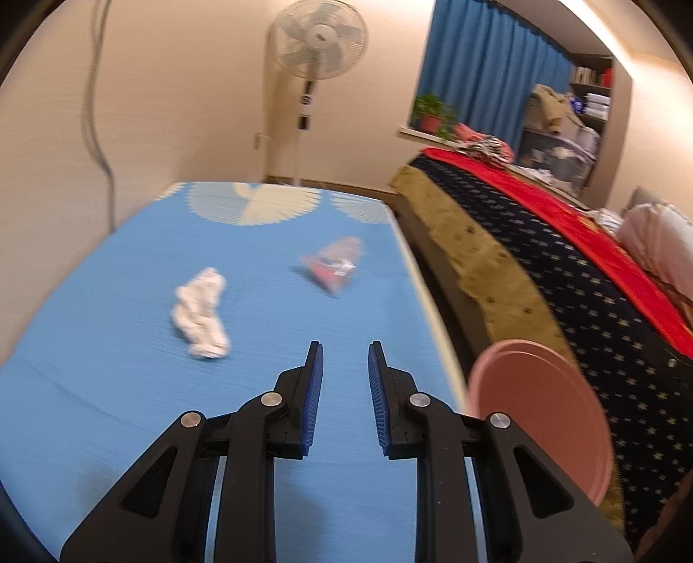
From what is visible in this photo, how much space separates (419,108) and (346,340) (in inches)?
68.58

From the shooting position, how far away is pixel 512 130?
1809mm

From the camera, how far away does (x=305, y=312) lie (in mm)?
258

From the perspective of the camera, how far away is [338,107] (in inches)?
48.96

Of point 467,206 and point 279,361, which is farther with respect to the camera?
point 467,206

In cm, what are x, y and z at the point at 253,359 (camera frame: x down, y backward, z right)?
(6.2, -20.3, -7.7)

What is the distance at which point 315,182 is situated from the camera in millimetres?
1473

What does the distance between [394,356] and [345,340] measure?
0.149ft

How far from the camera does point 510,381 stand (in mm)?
297

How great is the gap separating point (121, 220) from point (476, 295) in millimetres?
702

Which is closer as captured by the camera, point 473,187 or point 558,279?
point 558,279

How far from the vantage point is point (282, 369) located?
0.657 ft

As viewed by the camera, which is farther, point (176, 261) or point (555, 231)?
point (555, 231)

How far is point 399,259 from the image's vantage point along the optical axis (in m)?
0.350

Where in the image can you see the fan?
(318, 39)

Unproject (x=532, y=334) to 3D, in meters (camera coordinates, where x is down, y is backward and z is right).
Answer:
(0.086, -0.362, 0.309)

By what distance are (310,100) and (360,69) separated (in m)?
0.393

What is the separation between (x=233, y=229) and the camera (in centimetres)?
36.7
